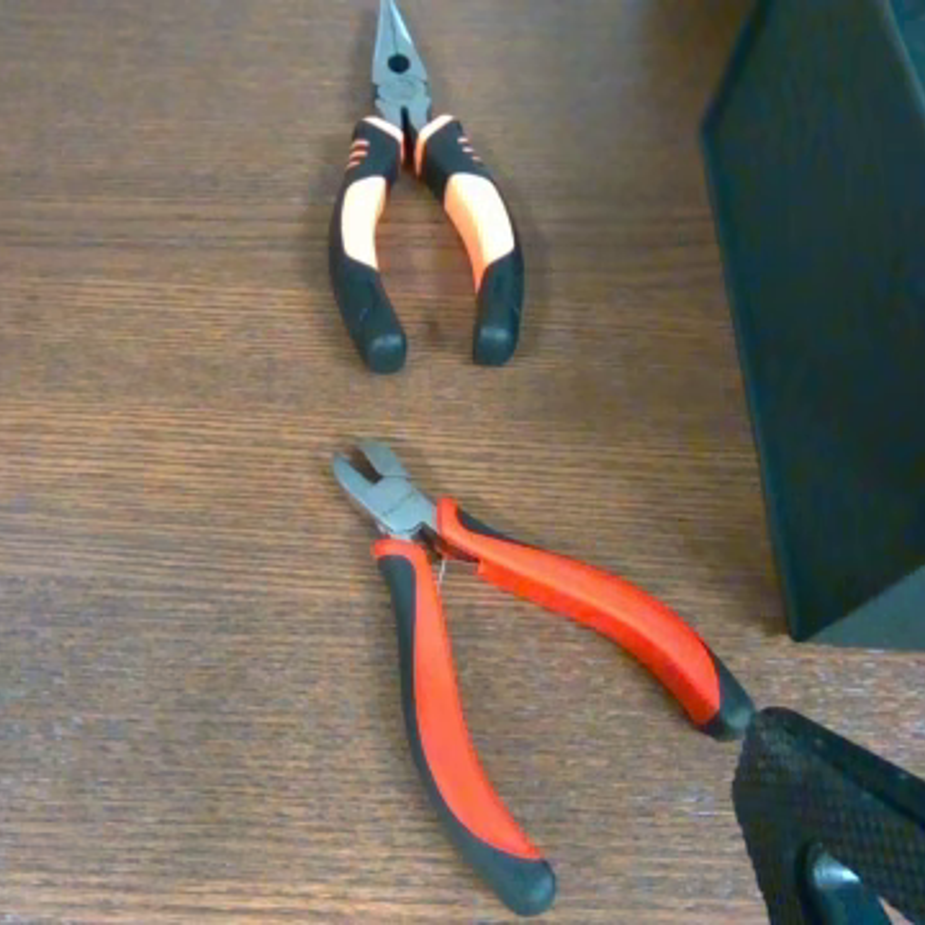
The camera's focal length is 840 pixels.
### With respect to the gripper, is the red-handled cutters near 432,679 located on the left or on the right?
right

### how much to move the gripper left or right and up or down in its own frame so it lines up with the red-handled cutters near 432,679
right: 1.8 centimetres, down: 4.9 centimetres

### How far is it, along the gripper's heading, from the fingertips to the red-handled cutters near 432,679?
7.1 centimetres

